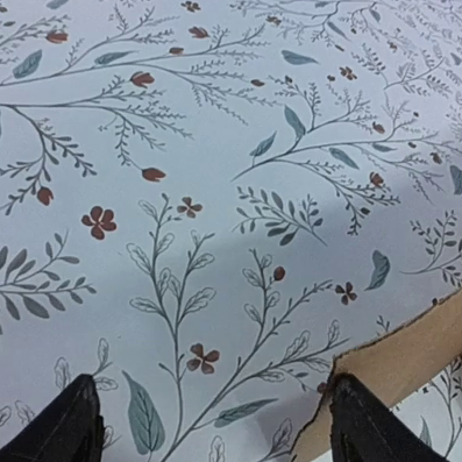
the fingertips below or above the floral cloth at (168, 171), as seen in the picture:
below
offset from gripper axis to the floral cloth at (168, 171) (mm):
26 to the left and 10 up
